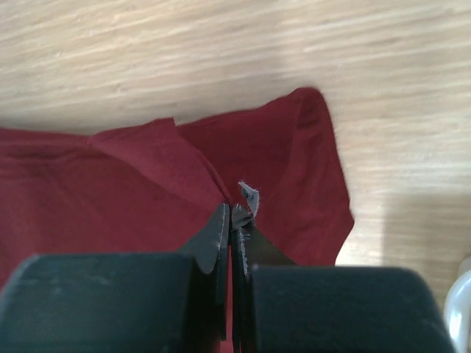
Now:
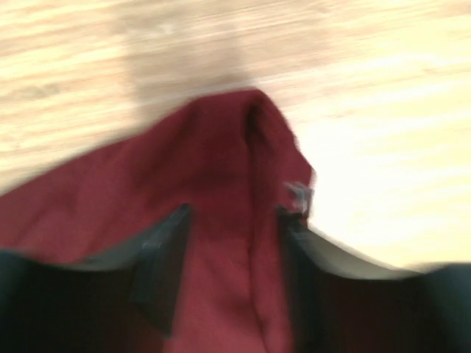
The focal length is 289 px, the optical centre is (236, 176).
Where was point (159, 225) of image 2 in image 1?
on the gripper
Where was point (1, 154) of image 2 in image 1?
[207, 58]
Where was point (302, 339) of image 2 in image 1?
on the gripper
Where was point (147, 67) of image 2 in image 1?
[283, 15]
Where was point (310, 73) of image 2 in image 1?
[370, 16]
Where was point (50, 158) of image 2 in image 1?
[227, 61]
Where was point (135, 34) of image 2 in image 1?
out of view
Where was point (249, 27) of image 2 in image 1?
out of view
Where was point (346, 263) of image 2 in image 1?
on the gripper
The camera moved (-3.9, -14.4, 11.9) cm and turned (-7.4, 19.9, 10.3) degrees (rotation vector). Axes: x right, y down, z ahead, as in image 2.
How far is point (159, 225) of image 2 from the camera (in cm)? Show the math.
Match in image 1: it moves with the camera, so can't triangulate
Depth ≈ 11.1 cm
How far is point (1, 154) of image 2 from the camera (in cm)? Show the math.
Match in image 1: (207, 58)
Lens distortion: small
Corrected for the turn = (207, 58) rotated by (7.4, -19.9, -10.3) degrees = (62, 12)
Shift in y = 12 − 154 = -142 px
Pixels from centre = 12 − 176 = -164 px
Depth = (focal length × move down − pixels from centre × move ahead) ÷ shift = (289 × (-14.4) − (-164) × 11.9) ÷ (-142) = (-4161.6 − (-1951.6)) ÷ (-142) = -2210 ÷ (-142) = 15.6 cm
